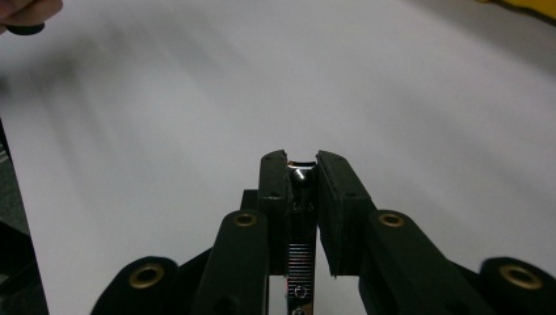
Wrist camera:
how far away is the point at (89, 277) from the camera in this shot
(in cm) Just the number.
Answer:
16
Estimate the camera's range to the point at (273, 121). (in cm) Just the number.
Answer:
20
How far off is the point at (476, 181) from the point at (50, 246) in cm? Just the number.
Answer:
26
12 cm: is the point at (50, 246) farther than that from the camera? Reply YES or NO.
Answer:
YES
Work out how far the point at (105, 200) is from the camera's viewpoint. (in cm) Just the number.
Answer:
19
how far is the point at (89, 277) from the point at (413, 17) in real life
(in cm) Just the number.
Answer:
29
The point at (476, 181) vs the point at (413, 17), which is nearer the lens?
Answer:
point at (476, 181)
For this image, determine the depth of the point at (190, 59). (in cm) Just the number.
Answer:
24
